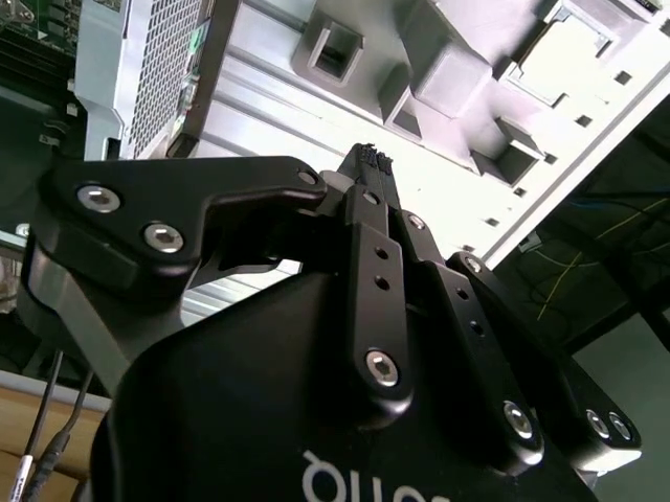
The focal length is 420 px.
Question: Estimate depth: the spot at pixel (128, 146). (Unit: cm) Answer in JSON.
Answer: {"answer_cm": 22.0}

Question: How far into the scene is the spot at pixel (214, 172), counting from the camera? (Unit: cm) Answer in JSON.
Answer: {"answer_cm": 10.0}

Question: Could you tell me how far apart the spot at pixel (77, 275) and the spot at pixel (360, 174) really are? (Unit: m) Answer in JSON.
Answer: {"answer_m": 0.101}

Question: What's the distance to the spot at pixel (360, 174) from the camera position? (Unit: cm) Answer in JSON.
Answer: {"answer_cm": 15.2}

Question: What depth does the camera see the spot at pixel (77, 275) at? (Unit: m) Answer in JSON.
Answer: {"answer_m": 0.074}

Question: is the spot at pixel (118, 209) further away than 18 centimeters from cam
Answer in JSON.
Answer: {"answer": false}

